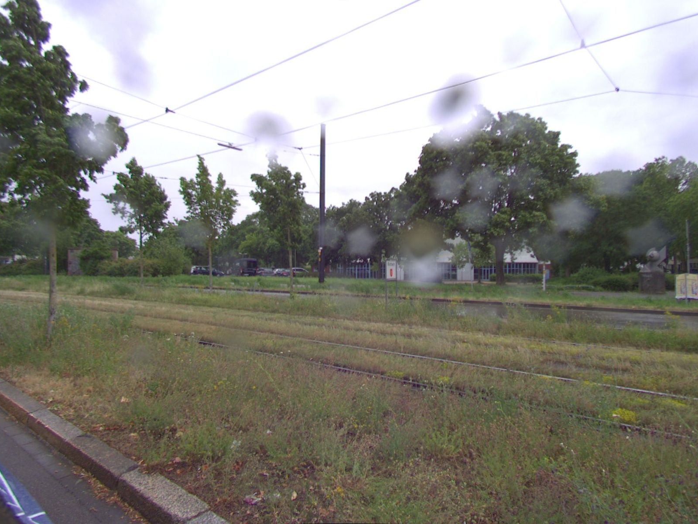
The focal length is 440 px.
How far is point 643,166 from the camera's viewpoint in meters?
64.9

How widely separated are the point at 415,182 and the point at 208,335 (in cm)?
2990

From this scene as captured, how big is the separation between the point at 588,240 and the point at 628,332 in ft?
148

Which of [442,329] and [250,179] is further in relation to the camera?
[250,179]

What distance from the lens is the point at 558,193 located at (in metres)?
26.3

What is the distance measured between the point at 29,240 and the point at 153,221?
39950mm

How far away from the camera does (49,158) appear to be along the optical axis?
705 centimetres

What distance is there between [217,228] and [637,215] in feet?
157

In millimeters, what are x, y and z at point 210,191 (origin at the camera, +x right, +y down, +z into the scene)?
(-6518, -3232, 20486)

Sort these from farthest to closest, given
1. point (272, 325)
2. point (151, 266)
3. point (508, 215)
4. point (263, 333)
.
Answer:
point (151, 266)
point (508, 215)
point (272, 325)
point (263, 333)

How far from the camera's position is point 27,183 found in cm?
700

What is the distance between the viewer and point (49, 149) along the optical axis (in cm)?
698

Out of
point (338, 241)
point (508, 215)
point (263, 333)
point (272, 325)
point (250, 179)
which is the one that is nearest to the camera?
point (263, 333)

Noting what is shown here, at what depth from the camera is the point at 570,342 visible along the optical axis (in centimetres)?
833

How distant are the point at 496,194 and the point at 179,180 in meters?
20.6

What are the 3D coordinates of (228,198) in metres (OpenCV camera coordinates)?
(-5.81, -2.94, 20.88)

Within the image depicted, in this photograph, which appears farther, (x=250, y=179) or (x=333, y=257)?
(x=333, y=257)

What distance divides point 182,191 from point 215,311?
8.41m

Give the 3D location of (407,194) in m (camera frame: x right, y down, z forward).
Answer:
(4.85, -5.40, 35.98)

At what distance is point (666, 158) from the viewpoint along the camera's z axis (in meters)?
64.6

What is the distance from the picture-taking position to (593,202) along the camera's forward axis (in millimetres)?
28329

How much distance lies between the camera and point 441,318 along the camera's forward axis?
11460 mm

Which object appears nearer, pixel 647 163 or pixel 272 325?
pixel 272 325
